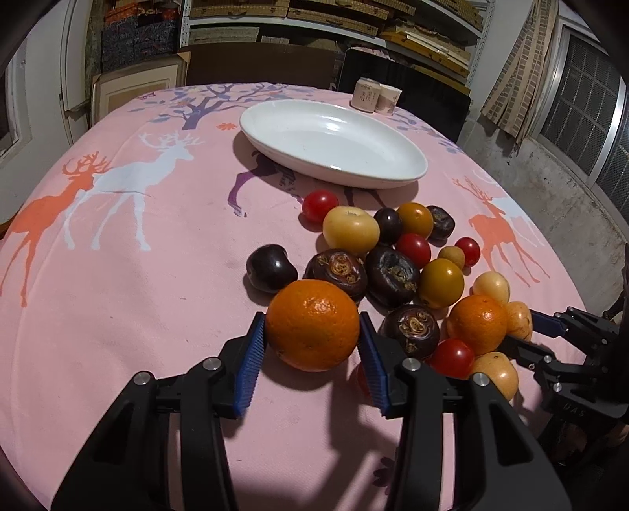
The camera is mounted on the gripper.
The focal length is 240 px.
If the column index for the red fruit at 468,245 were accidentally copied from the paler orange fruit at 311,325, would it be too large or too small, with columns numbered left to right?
Too small.

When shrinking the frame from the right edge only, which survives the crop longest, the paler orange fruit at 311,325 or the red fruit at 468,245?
The paler orange fruit.

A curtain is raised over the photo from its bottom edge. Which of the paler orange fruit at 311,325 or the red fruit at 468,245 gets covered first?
The paler orange fruit.

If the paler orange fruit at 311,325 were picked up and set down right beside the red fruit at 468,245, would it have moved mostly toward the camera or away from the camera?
Away from the camera.

